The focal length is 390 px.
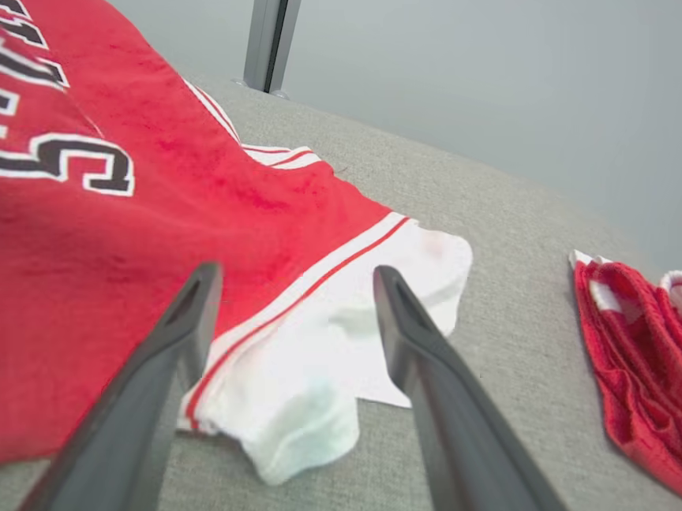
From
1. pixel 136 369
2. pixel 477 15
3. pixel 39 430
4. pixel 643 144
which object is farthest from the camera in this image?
pixel 643 144

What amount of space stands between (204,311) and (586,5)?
640 mm

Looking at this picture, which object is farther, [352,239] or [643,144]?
[643,144]

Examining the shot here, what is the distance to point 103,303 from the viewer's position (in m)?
0.134

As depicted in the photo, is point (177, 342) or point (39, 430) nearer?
point (177, 342)

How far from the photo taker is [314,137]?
30.3 centimetres

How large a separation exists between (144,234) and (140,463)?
107mm

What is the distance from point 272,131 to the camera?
0.285m

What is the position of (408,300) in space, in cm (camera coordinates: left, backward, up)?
(-1.6, -9.3, -1.1)

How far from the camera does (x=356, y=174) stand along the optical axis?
0.276 metres

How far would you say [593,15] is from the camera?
0.516 m

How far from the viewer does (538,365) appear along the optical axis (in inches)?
8.06

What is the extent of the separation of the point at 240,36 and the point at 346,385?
1.926 ft

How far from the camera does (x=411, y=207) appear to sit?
0.875ft

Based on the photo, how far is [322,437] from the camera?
0.452 ft

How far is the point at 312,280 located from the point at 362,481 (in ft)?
0.265

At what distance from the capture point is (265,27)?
562 millimetres

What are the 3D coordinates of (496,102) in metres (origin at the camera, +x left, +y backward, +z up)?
(-0.233, -0.602, 0.232)

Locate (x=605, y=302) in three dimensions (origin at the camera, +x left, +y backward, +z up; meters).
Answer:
(-0.150, -0.232, -0.027)

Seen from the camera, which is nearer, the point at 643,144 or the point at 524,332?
the point at 524,332

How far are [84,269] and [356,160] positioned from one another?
0.681 ft

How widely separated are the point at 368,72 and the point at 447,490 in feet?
2.036

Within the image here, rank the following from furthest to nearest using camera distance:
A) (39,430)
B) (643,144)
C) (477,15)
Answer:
(643,144) → (477,15) → (39,430)
